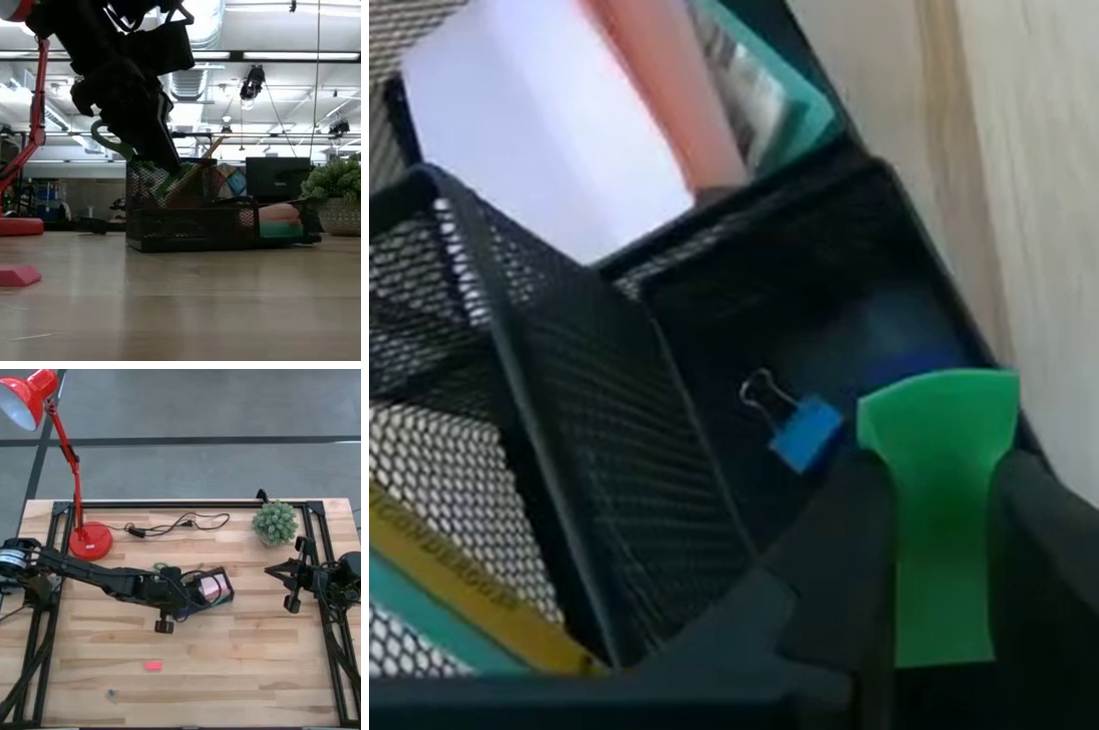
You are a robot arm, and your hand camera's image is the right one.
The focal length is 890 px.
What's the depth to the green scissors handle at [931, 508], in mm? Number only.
101
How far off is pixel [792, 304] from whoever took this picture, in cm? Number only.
19.3
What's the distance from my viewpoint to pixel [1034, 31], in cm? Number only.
20.0
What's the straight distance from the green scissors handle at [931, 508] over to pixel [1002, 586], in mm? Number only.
16
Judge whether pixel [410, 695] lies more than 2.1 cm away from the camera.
Yep
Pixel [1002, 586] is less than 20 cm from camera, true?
Yep
